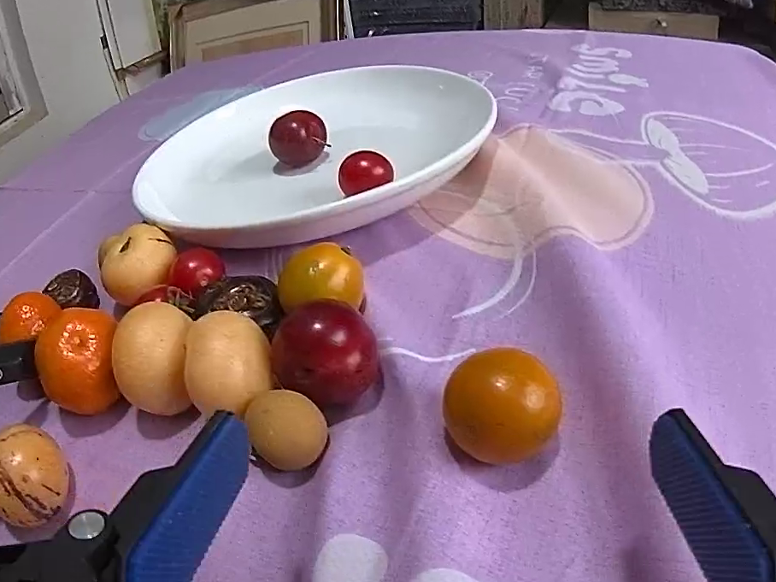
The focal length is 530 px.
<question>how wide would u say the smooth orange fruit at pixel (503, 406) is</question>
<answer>about 3.7cm</answer>
